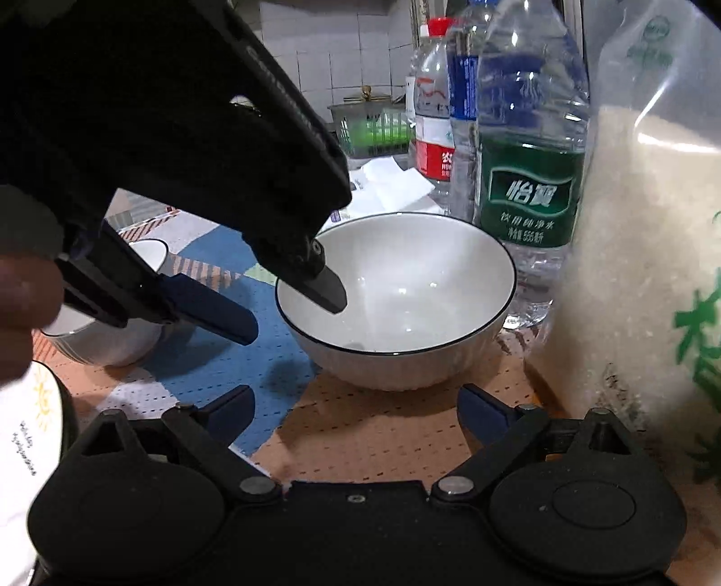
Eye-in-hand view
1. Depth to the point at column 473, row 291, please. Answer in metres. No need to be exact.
0.18 metres
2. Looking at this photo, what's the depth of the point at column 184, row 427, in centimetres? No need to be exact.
8 centimetres
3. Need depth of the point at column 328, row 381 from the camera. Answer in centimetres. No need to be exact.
19 centimetres
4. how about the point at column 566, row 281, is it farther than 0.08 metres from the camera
yes
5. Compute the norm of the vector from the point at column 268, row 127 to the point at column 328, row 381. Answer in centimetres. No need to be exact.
15 centimetres
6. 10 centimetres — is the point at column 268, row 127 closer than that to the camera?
yes
